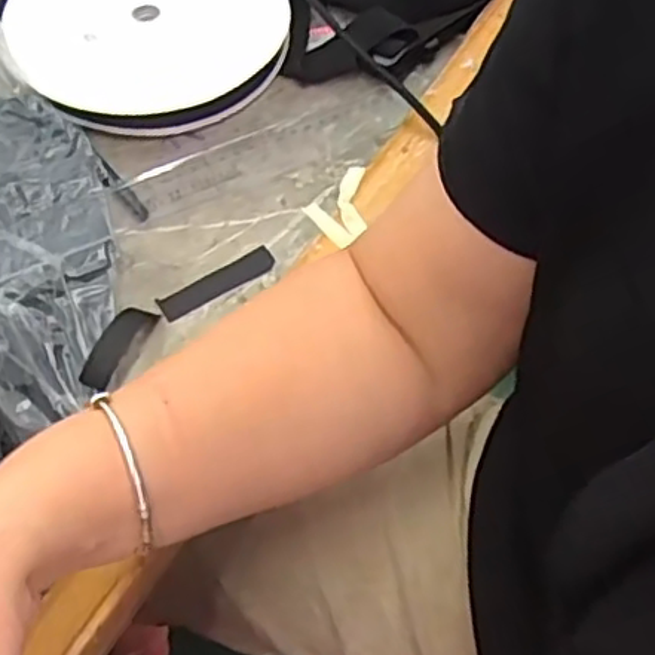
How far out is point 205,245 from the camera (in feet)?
1.580

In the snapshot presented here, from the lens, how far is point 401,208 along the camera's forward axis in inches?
14.05

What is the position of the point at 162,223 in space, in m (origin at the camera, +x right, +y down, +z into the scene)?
(-0.098, -0.062, 0.486)

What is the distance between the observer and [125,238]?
480 millimetres

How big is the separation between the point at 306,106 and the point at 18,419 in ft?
0.890

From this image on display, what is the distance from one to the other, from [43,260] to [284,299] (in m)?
0.169

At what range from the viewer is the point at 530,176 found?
0.970ft

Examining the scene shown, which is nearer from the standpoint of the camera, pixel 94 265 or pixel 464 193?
pixel 464 193

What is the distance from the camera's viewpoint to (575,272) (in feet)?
0.970

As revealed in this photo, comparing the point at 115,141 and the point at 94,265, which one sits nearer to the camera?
the point at 94,265

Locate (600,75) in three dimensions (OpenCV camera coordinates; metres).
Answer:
(0.081, -0.076, 0.258)

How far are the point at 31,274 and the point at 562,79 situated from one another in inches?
11.72

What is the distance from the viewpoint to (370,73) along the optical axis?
0.555 metres

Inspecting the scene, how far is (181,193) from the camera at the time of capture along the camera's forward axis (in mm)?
491

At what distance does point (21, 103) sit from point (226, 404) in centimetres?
29.2

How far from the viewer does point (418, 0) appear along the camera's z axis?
57.0cm

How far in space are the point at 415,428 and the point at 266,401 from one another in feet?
0.259

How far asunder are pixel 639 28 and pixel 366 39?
1.116ft

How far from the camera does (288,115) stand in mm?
542

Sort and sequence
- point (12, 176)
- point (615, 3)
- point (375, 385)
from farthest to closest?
point (12, 176) → point (375, 385) → point (615, 3)

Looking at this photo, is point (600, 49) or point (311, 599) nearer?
point (600, 49)

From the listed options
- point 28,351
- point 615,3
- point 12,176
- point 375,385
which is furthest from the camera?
point 12,176

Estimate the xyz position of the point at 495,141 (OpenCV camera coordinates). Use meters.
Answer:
(0.059, -0.067, 0.306)
